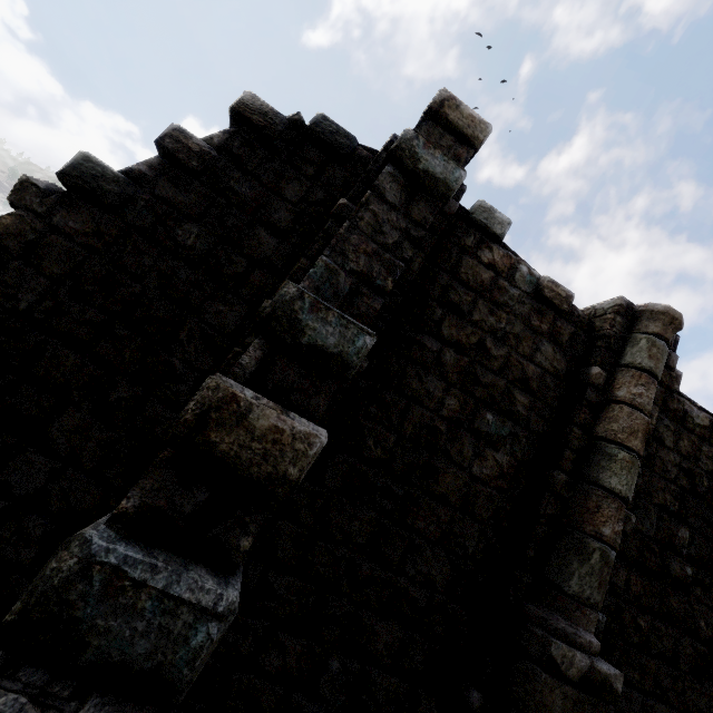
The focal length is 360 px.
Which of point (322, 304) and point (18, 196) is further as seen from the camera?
point (18, 196)

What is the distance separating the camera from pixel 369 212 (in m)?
3.59

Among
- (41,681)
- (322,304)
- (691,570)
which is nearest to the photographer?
(41,681)

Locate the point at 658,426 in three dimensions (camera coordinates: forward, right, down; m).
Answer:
(5.68, 4.82, 1.11)

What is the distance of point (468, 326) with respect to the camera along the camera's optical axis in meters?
5.05

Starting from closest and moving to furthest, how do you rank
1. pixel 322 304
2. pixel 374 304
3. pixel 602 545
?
pixel 322 304 < pixel 374 304 < pixel 602 545

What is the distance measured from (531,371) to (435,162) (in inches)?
126

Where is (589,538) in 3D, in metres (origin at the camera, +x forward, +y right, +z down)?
(4.29, 2.81, 2.19)

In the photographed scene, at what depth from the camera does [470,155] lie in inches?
167

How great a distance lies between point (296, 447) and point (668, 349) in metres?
6.40

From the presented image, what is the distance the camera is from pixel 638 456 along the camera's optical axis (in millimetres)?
4711

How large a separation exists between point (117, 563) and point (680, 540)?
7.28 m

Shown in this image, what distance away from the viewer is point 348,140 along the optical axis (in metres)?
4.92

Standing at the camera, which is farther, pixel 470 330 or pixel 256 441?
pixel 470 330

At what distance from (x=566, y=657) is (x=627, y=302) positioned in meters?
4.86

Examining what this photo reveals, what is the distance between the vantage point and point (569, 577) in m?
4.16

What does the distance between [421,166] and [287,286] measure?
2.20m

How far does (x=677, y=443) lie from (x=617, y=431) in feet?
6.39

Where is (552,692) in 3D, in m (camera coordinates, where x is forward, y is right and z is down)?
(3.59, 1.97, 3.38)

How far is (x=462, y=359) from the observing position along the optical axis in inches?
194

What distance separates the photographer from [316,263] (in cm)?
325

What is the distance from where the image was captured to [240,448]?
6.64ft

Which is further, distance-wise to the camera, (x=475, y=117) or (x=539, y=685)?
(x=475, y=117)
